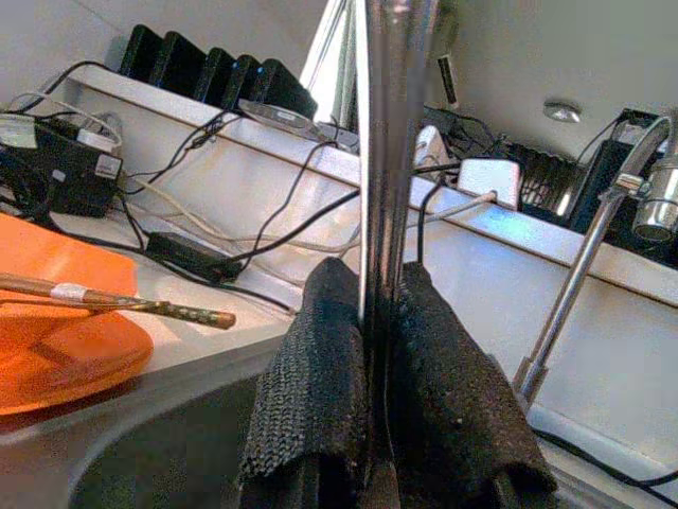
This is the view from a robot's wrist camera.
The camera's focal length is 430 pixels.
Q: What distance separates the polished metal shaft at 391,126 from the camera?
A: 6.4 cm
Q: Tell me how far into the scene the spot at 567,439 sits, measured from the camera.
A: 48.7 cm
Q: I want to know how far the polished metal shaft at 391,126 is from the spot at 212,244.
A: 62.8 cm
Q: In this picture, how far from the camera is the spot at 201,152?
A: 69.3 cm
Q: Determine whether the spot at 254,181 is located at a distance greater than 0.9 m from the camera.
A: nope
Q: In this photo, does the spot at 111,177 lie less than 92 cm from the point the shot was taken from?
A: yep
